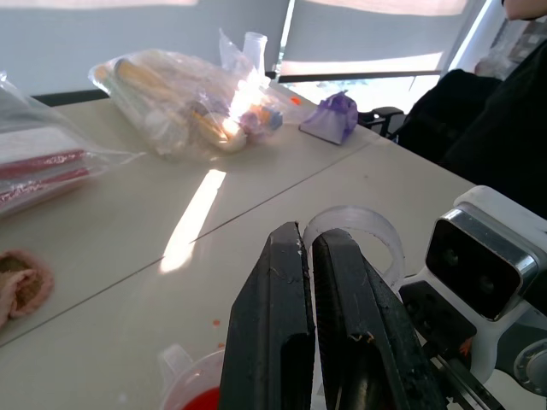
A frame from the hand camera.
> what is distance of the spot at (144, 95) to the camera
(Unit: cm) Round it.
About 53 cm
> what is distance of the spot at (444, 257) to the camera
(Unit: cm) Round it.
About 16 cm
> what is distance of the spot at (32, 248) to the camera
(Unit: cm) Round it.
About 34 cm
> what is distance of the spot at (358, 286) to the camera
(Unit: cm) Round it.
About 7 cm
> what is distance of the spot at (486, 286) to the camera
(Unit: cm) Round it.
About 14 cm
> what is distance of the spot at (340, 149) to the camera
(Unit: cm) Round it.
About 67 cm
